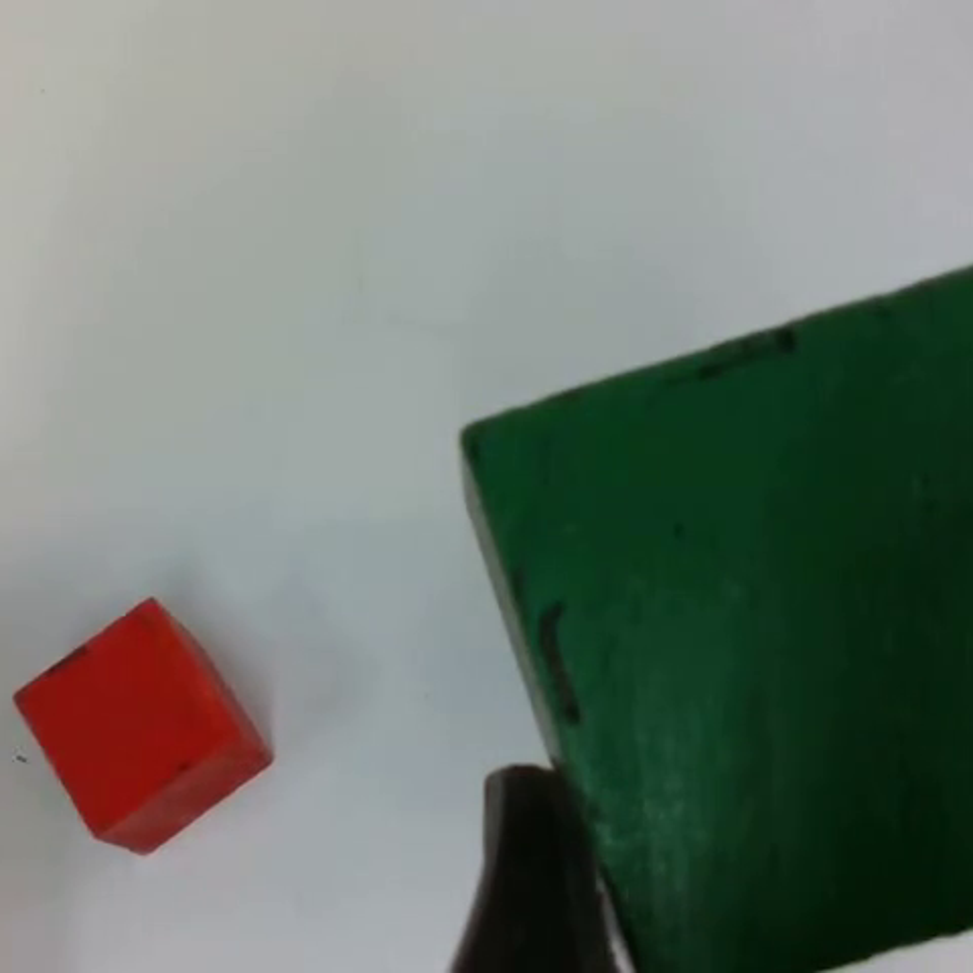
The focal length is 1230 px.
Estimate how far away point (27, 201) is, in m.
0.476
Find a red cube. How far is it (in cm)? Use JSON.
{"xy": [146, 738], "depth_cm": 34.5}
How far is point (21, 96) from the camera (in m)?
0.494
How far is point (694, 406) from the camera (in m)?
0.100
